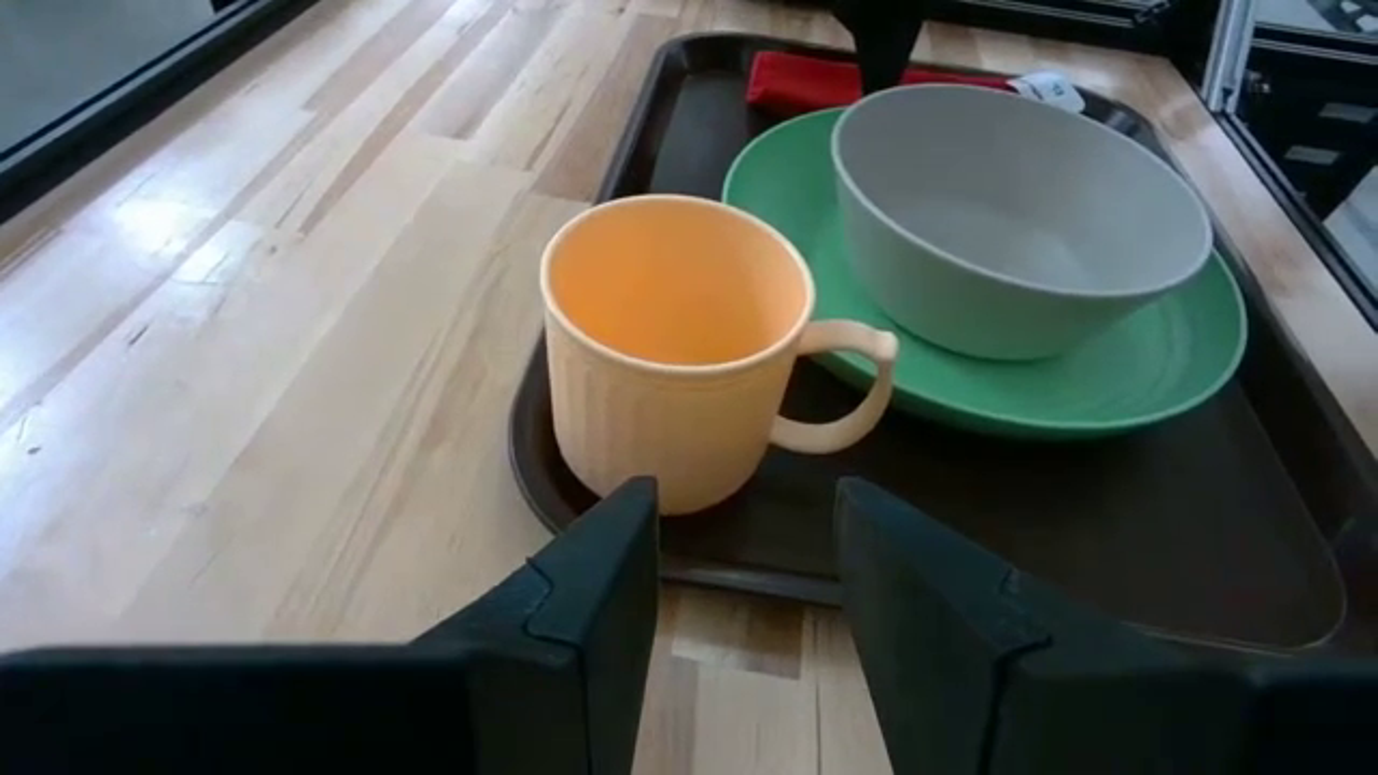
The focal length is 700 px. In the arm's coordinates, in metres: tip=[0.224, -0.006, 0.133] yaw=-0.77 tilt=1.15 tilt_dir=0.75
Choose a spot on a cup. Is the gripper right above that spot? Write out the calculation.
Cup: at (677, 283)
Going straight down, the gripper lands: below the picture
Offset right in the picture ≈ -0.010 m
Offset up in the picture ≈ 0.153 m
Picture right, in the arm's axes = (cos(yaw), sin(yaw)) = (cos(-0.77), sin(-0.77)) = (0.718, -0.696)
Picture up, in the arm's axes = (-sin(yaw), cos(yaw)) = (0.696, 0.718)
Move = offset right × picture right + offset up × picture up = -0.010 × (0.718, -0.696) + 0.153 × (0.696, 0.718) = (0.099, 0.117) m
New position = tip + move = (0.224, -0.006) + (0.099, 0.117) = (0.323, 0.111) m
Distance to move = √(0.099² + 0.117²) = 0.153 m
Lined up (within 0.02 m)? 0.153 ≥ 0.02, so no
